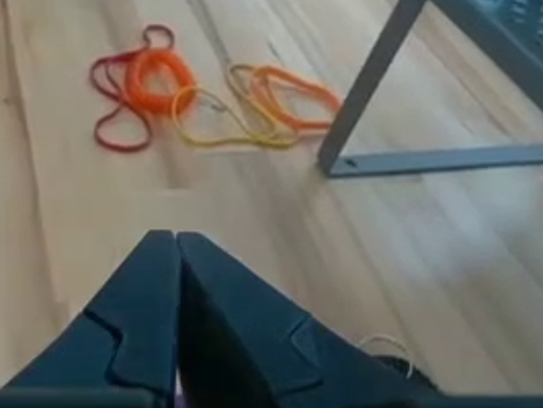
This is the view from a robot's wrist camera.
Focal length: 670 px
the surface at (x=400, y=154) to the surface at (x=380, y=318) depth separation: 9.4 cm
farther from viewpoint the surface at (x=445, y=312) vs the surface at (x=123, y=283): the surface at (x=445, y=312)
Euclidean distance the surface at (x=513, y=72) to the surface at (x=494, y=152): 19.9 cm
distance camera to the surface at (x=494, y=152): 47.1 cm
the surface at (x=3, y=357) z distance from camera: 26.1 cm
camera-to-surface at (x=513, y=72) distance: 27.8 cm
